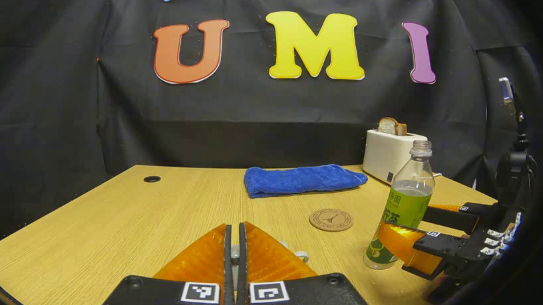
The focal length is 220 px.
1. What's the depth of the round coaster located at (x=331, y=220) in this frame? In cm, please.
about 39.0 cm
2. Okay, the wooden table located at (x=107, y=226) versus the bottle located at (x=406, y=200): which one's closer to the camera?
the bottle
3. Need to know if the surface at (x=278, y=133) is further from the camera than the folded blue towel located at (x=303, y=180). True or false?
true
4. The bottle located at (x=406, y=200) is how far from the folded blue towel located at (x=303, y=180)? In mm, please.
about 367 mm
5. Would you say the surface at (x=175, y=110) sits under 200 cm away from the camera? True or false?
true
